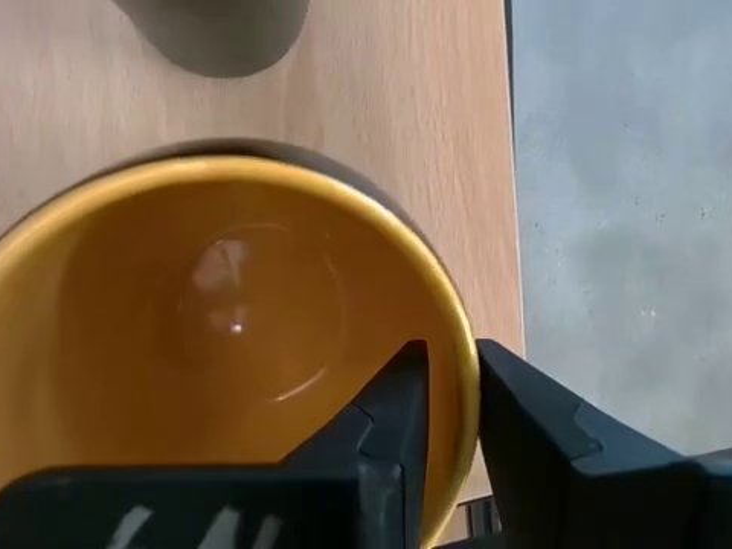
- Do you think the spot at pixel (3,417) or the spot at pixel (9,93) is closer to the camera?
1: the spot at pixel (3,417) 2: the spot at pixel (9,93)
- 1
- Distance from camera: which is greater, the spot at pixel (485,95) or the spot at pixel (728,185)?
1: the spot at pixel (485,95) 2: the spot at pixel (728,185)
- 2
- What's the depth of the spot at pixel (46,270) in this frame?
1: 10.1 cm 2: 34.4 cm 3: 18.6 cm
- 1
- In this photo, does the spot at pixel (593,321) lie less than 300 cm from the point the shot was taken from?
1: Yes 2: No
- 1
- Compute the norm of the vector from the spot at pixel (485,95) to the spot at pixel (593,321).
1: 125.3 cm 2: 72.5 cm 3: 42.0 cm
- 1
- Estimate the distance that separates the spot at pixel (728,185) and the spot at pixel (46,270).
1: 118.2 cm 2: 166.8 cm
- 2
